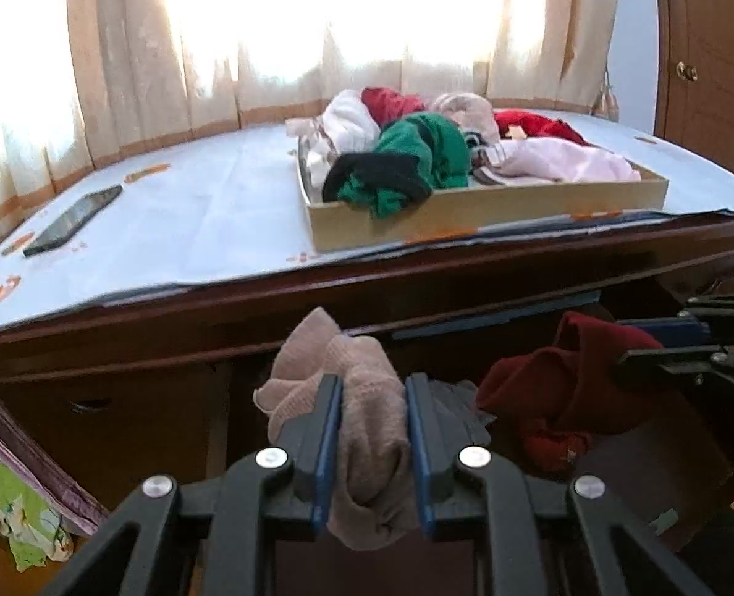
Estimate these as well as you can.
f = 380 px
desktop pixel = 199,220
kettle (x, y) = No kettle in this image
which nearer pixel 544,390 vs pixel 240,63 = Pixel 544,390
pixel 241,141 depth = 52.9 cm
